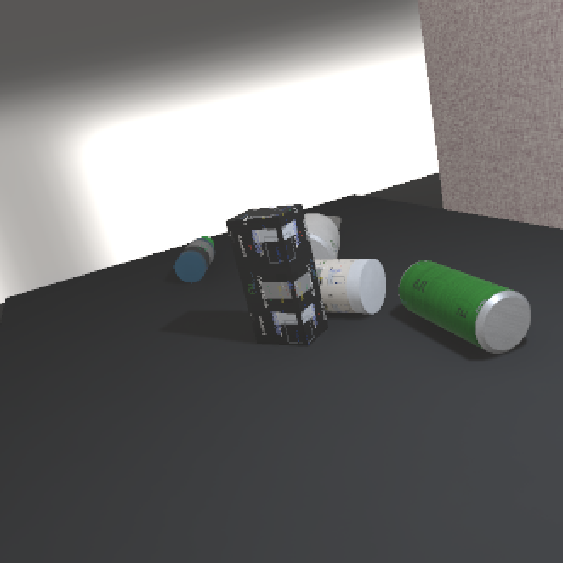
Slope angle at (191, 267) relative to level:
90 degrees
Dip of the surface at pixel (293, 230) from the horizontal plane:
90 degrees
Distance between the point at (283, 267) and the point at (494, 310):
19.5 cm
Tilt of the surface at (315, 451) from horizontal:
0 degrees
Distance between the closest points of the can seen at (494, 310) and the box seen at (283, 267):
7.6 cm
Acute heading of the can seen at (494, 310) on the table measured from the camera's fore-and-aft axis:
15 degrees
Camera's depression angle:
17 degrees
